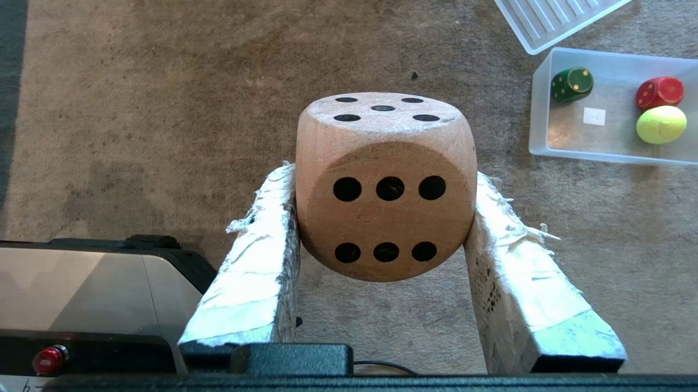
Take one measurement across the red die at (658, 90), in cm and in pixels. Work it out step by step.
True size ~ 4.9 cm
Edges: (657, 78), (661, 105)
Size in the image = sqrt((661 - 657)**2 + (105 - 78)**2) = 27 px
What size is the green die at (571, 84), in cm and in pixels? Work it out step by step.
True size ~ 5.5 cm
Edges: (567, 70), (576, 99)
Size in the image = sqrt((576 - 567)**2 + (99 - 70)**2) = 30 px
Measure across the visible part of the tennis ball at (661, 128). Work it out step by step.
True size ~ 6.6 cm
Edges: (661, 106), (661, 144)
Size in the image = 144 - 106 = 38 px
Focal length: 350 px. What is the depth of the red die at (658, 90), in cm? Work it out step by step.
Distance from the camera = focal length * true size / size in the image = 350 * 4.9 / 27 = 63.5 cm
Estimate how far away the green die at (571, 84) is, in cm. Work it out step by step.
Distance from the camera = focal length * true size / size in the image = 350 * 5.5 / 30 = 64.2 cm
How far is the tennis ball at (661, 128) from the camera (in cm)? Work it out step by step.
Distance from the camera = focal length * true size / size in the image = 350 * 6.6 / 38 = 60.8 cm
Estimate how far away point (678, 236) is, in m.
0.658
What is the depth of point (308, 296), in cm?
64.6
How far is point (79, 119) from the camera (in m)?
0.671
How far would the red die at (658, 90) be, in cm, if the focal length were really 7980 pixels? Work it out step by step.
Distance from the camera = focal length * true size / size in the image = 7980 * 4.9 / 27 = 1448.2 cm
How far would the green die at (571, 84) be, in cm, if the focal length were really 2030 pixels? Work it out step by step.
Distance from the camera = focal length * true size / size in the image = 2030 * 5.5 / 30 = 372.2 cm
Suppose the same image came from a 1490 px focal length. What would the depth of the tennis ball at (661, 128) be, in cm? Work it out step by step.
Distance from the camera = focal length * true size / size in the image = 1490 * 6.6 / 38 = 258.8 cm
